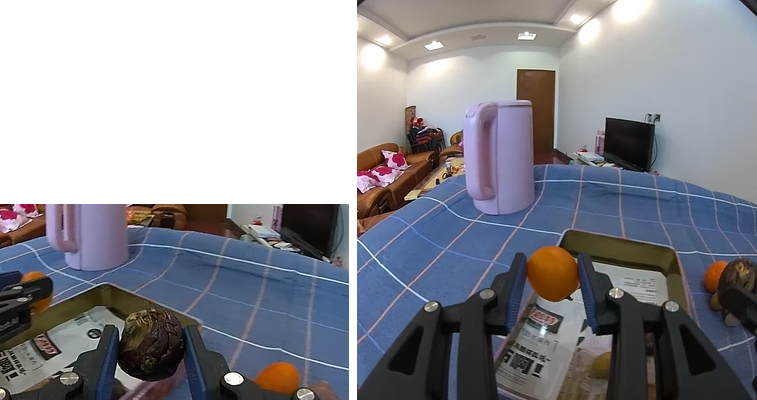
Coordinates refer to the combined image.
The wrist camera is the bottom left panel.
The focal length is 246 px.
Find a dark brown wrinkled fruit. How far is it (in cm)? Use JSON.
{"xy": [152, 349], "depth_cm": 10.3}
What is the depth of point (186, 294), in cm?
38.3
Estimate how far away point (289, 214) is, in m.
1.786
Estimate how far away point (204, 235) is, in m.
0.486
